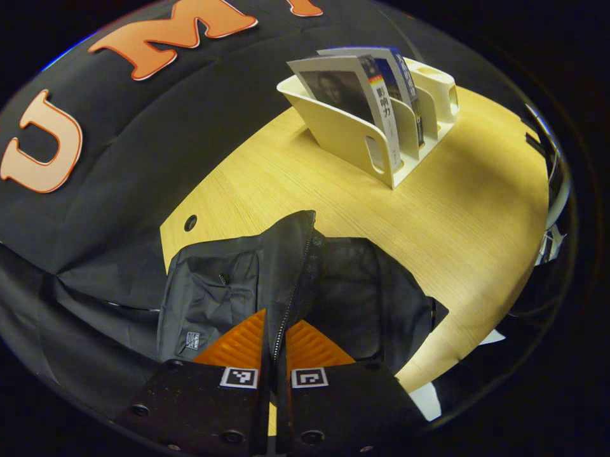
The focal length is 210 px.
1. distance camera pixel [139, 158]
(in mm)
approx. 391 mm
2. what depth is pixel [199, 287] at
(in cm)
approx. 30.4 cm
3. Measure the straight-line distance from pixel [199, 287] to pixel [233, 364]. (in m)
approx. 0.283 m
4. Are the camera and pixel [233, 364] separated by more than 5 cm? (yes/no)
yes
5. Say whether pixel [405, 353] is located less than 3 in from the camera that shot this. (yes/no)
no
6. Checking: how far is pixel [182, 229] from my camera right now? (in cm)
approx. 53.0 cm
